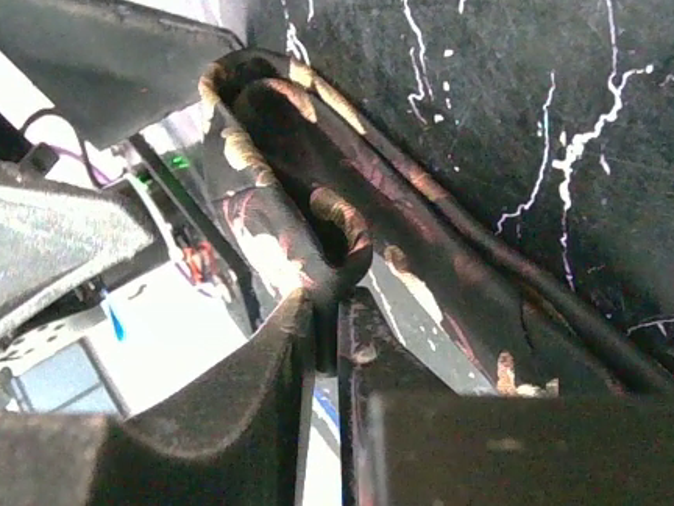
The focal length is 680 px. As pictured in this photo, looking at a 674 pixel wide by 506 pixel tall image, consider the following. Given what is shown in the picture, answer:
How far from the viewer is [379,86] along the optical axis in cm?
15.0

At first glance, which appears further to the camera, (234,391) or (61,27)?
(61,27)

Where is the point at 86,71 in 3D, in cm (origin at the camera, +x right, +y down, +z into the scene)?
(-8.0, -5.9, 21.7)

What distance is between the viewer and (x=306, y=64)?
174mm

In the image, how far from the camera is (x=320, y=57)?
167 millimetres

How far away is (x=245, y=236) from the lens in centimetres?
15.8

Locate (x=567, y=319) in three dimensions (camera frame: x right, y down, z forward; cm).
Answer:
(4.3, 1.2, 12.5)

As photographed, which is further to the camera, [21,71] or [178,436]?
[21,71]

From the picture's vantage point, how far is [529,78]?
0.109m

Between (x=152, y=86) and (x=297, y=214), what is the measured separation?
0.323ft

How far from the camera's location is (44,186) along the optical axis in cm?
14.6

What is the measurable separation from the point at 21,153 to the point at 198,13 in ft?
0.265

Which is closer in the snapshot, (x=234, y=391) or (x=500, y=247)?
(x=234, y=391)

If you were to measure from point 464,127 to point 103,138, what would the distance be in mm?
149

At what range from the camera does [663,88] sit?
8.8cm

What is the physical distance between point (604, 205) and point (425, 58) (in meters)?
0.045

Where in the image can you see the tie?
(308, 174)

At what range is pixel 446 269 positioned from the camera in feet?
0.469
